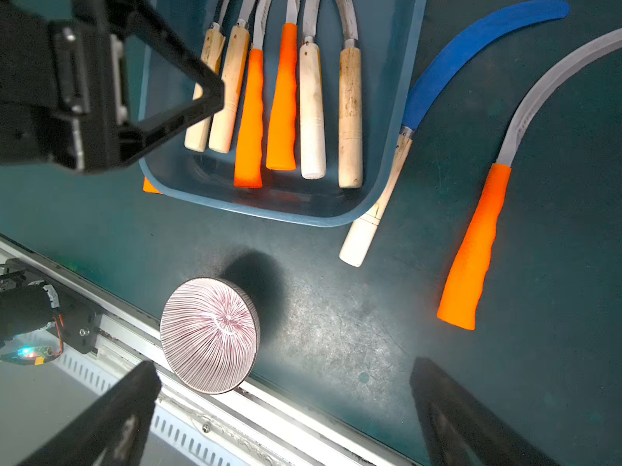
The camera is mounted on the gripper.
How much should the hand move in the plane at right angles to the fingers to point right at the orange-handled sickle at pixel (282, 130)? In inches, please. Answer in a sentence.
Before approaching the orange-handled sickle at pixel (282, 130), the arm must first move 0.1 in right and 2.0 in up.
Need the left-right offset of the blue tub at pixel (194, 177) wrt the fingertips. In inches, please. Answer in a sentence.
Taken left-right from the claw, the blue tub is located 4.0 in left.
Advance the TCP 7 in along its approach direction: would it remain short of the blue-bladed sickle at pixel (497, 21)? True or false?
True.
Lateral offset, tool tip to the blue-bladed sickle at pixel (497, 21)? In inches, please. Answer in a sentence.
To be in line with the blue-bladed sickle at pixel (497, 21), the fingertips should slide 7.9 in right.
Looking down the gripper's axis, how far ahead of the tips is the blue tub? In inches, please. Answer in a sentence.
Projected onto the approach axis, the distance from the fingertips to the blue tub comes to 9.5 in.
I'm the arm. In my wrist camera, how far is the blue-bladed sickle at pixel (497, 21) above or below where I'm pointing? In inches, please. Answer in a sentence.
In the end effector frame, the vertical misalignment between the approach axis and the blue-bladed sickle at pixel (497, 21) is 5.5 in up.
